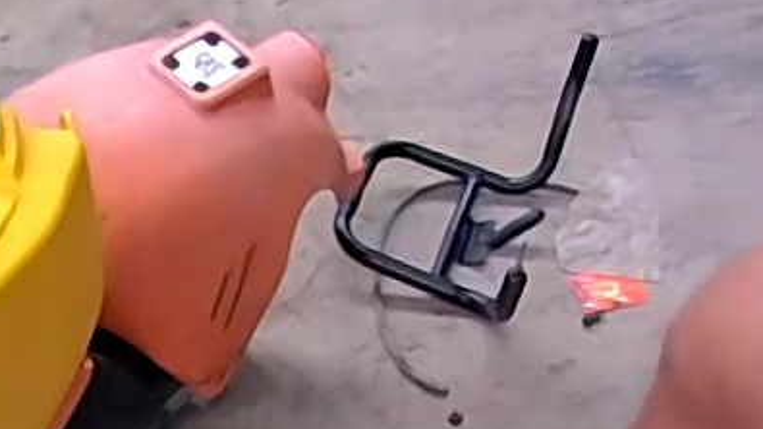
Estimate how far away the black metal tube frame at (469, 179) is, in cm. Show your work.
Edge pixels: (585, 34), (495, 325)
True size ≈ 31.2 cm
Size in the image = √((585 - 495)² + (325 - 34)²) = 305 px
Focal length ≈ 1090 px
Depth = focal length × true size / size in the image = 1090 × 31.2 / 305 = 111.5 cm
